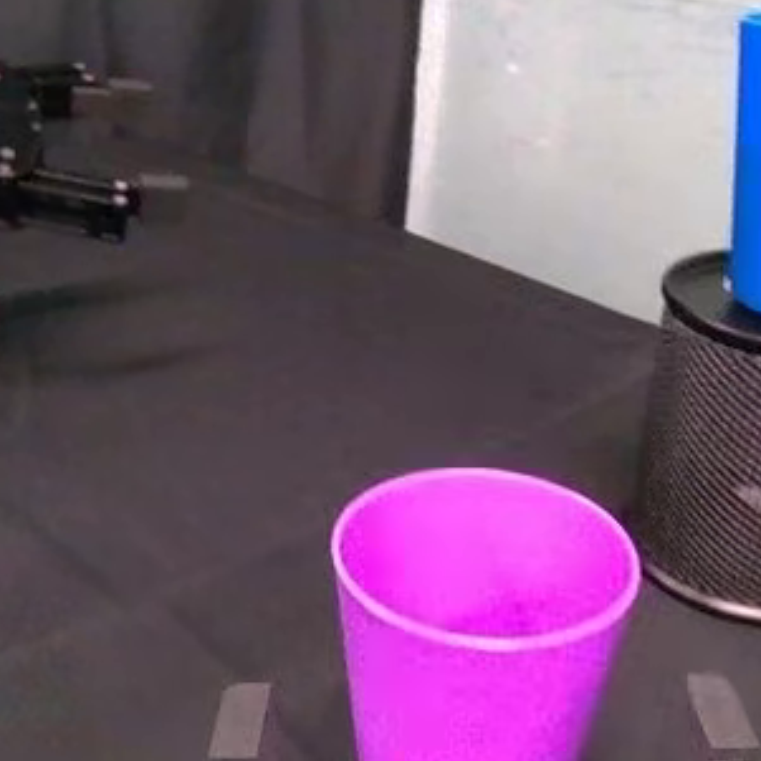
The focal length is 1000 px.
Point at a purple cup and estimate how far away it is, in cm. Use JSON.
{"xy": [486, 582], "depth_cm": 24.1}
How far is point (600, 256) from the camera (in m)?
0.940
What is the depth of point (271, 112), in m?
0.980
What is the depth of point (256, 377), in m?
0.468
